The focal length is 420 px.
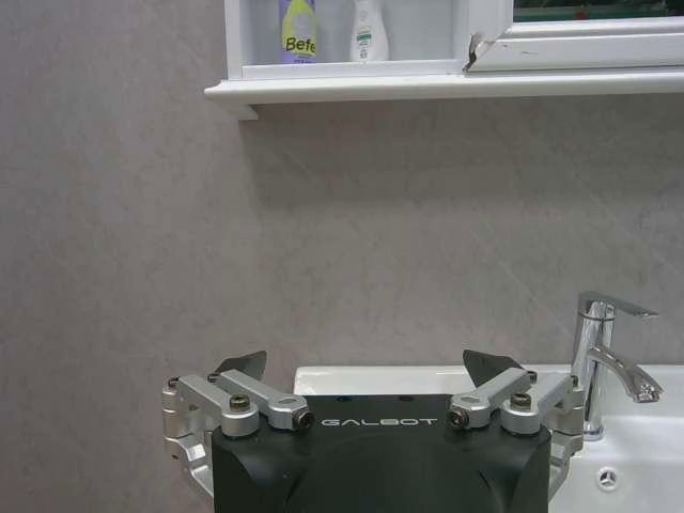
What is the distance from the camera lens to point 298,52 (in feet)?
1.63

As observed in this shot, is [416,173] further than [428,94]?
Yes

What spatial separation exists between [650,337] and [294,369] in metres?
0.53

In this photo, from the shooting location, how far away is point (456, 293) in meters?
0.61

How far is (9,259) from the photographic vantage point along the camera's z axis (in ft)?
2.07

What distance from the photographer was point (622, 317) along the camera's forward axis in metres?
0.56

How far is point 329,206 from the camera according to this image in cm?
59.8

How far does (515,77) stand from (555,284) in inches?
11.77

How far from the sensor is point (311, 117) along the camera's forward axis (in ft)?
1.91

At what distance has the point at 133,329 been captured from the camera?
25.17 inches

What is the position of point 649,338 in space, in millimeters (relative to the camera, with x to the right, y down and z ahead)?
(446, 112, 607)

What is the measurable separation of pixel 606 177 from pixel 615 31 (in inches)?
7.81

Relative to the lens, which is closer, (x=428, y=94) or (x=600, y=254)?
(x=428, y=94)

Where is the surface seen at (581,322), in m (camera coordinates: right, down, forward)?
(0.288, 0.073, 0.503)

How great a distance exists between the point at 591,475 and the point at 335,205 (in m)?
0.47

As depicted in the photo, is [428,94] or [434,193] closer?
[428,94]

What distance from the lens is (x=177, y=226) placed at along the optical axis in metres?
0.61

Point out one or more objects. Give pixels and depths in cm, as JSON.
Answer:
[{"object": "white cabinet", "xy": [428, 88], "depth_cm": 46.0}, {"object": "chrome tap", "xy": [601, 358], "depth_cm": 50.2}]
